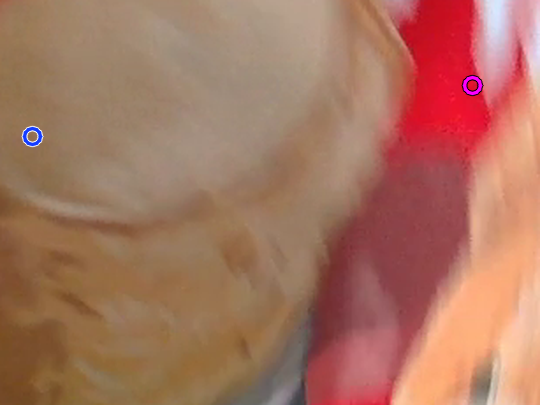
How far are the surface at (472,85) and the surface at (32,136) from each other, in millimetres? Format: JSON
{"value_mm": 75}

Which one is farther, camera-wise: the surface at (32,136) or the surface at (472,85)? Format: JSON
{"value": "surface at (472,85)"}

